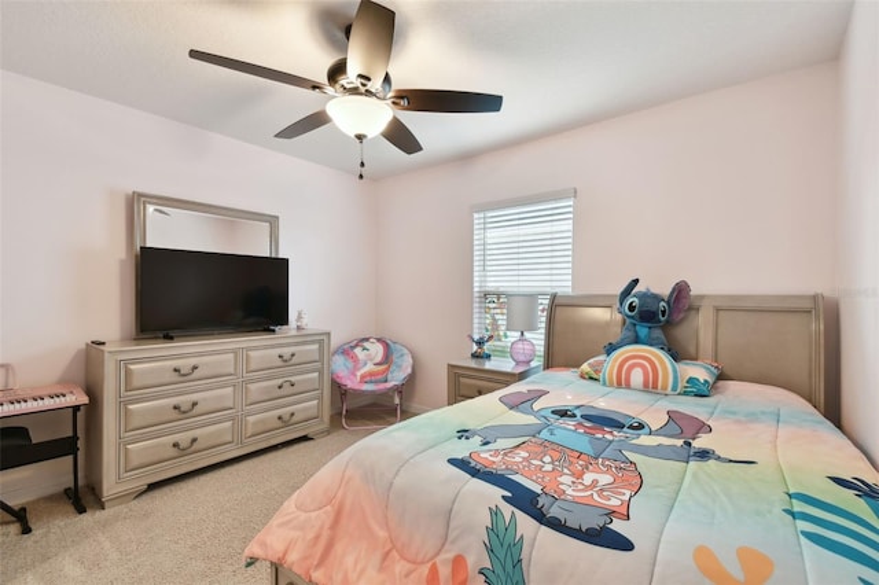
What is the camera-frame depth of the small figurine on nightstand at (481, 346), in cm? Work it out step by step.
Edges: (481, 335), (481, 359)
Real size across the view ≈ 20.3 cm
Size in the image = 359 - 335 = 24 px
Focal length ≈ 390 px
Depth = focal length × real size / size in the image = 390 × 20.3 / 24 = 329.9 cm
